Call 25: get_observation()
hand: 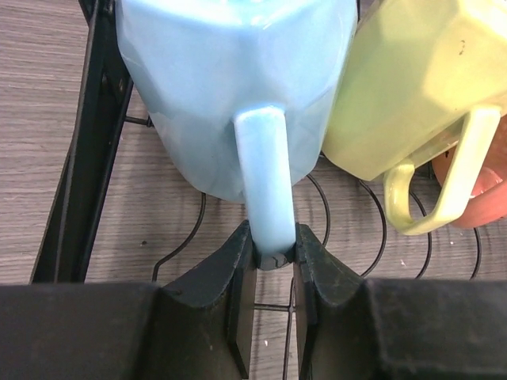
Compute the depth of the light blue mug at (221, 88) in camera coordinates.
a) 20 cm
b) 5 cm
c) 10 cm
c) 10 cm
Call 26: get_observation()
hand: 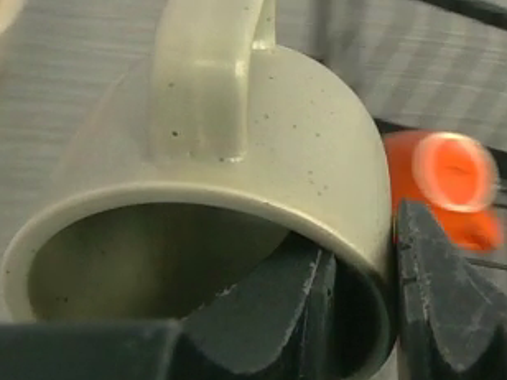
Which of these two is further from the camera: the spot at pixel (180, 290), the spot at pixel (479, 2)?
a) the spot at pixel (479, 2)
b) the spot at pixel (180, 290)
a) the spot at pixel (479, 2)
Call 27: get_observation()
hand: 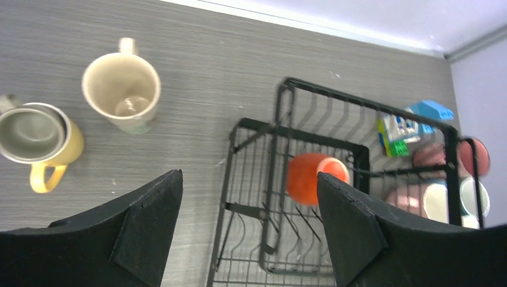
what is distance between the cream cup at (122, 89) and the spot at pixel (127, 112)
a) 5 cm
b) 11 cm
a) 5 cm
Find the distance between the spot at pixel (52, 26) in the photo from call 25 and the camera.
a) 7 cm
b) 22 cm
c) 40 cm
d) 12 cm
b) 22 cm
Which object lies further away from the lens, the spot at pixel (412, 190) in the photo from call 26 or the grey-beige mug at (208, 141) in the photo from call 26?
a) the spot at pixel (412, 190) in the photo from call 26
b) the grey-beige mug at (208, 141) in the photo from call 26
a) the spot at pixel (412, 190) in the photo from call 26
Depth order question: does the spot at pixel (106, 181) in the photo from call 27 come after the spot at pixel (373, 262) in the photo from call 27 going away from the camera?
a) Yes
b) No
a) Yes
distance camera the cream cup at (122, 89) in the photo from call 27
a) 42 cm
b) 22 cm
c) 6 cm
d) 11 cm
a) 42 cm
